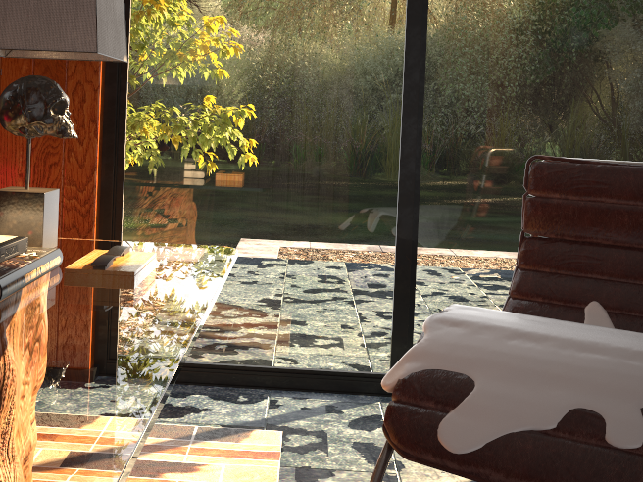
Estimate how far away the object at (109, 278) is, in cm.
175.8
